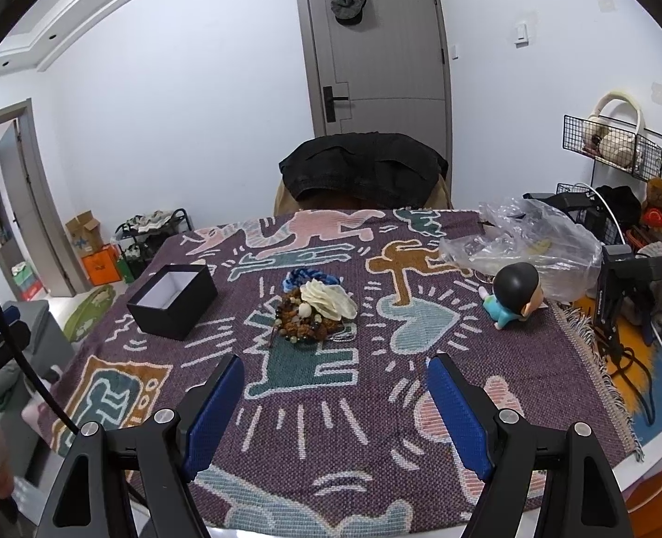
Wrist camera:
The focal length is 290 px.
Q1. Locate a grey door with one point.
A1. column 376, row 47

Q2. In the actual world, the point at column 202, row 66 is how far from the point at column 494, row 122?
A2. approximately 1.739 m

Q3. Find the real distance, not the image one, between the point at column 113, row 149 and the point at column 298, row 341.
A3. approximately 2.327 m

